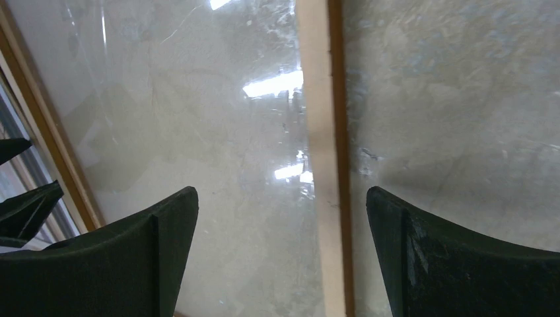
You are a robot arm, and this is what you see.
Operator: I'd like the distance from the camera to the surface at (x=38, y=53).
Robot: 10.6 in
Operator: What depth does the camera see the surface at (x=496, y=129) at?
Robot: 4.8 in
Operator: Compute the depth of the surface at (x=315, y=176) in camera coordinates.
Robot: 6.8 in
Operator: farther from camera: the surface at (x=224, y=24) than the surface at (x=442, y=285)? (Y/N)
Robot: Y
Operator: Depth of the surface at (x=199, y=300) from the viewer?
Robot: 12.5 in
